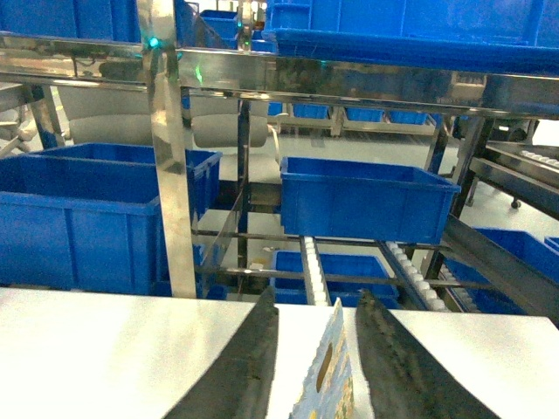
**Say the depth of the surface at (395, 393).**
7.4 centimeters

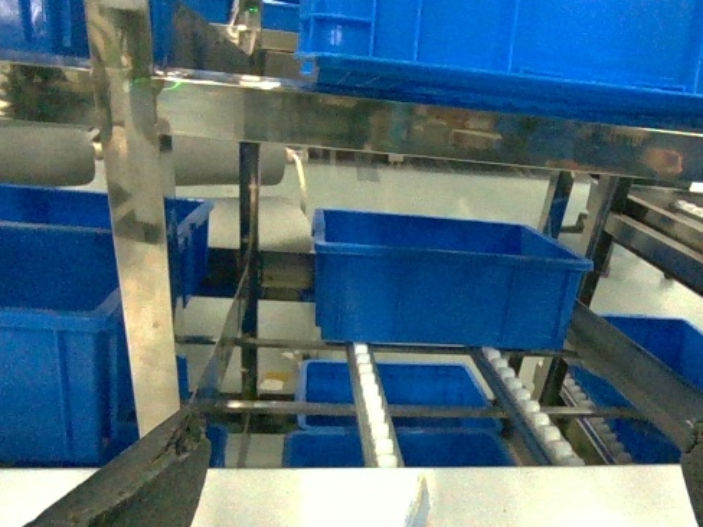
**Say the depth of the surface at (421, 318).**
95.8 centimeters

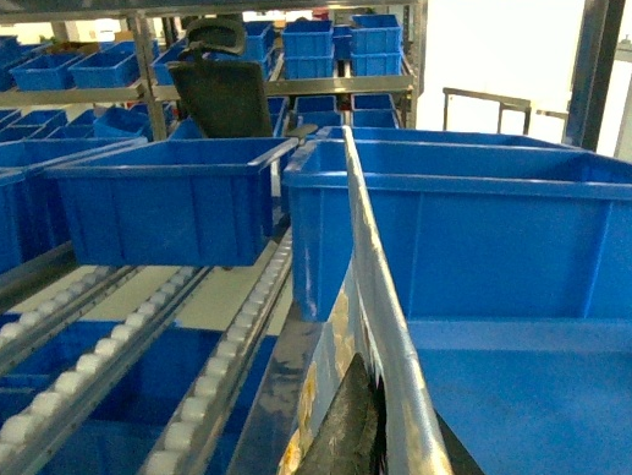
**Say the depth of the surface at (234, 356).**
54.2 centimeters

